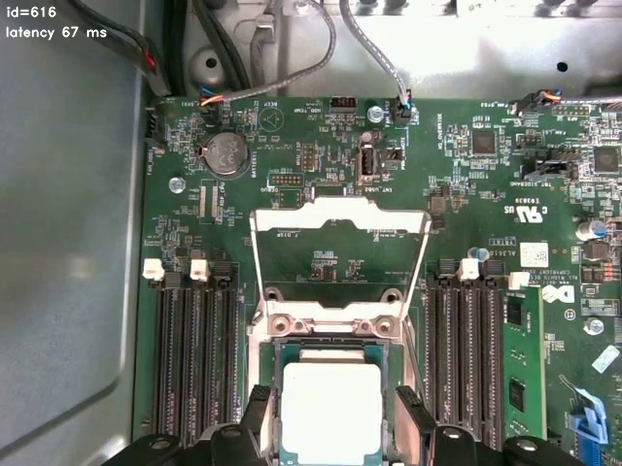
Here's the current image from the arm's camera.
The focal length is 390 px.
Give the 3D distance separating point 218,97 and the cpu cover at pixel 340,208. 8 cm.
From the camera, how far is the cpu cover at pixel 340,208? 13 cm.
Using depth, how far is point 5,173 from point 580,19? 27 cm.
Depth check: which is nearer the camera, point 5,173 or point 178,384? Point 5,173.
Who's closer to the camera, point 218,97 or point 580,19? Point 218,97.
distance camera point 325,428 17 cm.
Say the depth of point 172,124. 19 cm.
